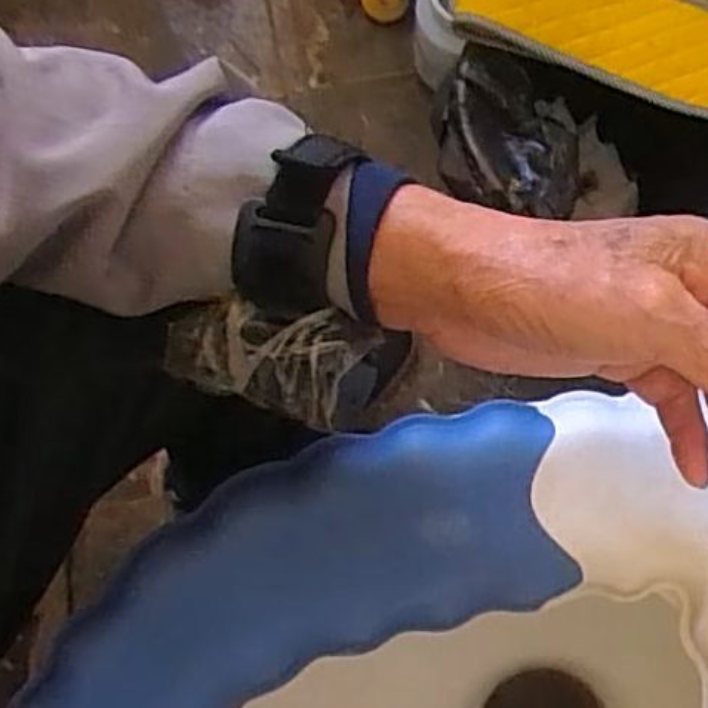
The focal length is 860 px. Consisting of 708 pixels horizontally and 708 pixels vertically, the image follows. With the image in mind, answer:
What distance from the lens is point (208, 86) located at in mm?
320

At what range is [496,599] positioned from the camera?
397 mm

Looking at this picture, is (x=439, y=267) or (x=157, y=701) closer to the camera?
(x=439, y=267)

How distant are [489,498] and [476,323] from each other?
0.397 ft

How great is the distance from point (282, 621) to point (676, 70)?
48.1cm

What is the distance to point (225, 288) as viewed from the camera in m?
0.325

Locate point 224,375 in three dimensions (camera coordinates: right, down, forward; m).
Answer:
(-0.049, 0.008, 0.332)

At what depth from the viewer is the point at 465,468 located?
1.295ft

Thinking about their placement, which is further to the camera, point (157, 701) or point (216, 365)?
point (157, 701)

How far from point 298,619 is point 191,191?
0.202m

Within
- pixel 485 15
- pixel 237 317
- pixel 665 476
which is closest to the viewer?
pixel 237 317

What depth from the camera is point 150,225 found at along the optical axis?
12.41 inches

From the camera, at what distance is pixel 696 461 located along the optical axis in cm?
31.7

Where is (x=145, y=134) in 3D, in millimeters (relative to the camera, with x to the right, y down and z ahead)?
(-74, -78, 311)

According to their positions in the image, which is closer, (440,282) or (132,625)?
(440,282)

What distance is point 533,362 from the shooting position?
31.5 cm

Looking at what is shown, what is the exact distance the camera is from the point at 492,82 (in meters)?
0.627

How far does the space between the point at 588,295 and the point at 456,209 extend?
0.056 meters

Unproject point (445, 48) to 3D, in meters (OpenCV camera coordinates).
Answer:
(0.088, -0.293, 0.813)

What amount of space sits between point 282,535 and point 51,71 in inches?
8.60

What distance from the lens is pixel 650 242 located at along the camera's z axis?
27.9 centimetres

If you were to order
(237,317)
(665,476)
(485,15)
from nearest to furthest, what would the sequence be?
(237,317)
(665,476)
(485,15)

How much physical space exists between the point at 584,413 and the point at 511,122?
0.305 m
